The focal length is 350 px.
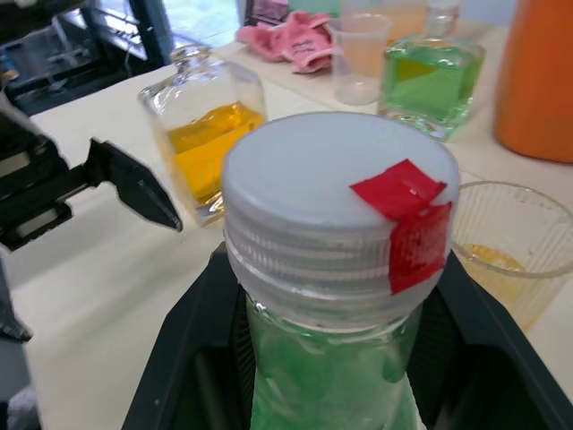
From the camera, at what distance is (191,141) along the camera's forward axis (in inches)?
10.74

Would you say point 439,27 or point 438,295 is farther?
point 439,27

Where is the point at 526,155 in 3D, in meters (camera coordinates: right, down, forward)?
(0.245, -0.057, 0.355)

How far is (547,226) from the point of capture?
18.4 centimetres

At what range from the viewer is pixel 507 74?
0.32 meters

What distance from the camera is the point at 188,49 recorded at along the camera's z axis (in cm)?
25.9

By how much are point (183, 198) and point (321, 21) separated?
0.39 meters

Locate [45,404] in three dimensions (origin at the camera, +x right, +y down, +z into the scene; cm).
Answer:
(-15.3, 12.2, 21.9)

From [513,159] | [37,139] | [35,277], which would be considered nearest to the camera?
[37,139]

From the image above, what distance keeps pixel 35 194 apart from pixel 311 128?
16.5 centimetres

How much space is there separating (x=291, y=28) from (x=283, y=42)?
0.086 ft

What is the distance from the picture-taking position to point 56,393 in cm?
22.3

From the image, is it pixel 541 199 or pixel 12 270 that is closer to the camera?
pixel 541 199

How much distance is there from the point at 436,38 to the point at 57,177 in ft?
1.17

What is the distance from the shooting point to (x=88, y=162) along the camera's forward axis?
19.0 cm

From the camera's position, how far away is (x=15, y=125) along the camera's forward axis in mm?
161

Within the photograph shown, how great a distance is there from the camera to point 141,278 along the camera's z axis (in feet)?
0.94
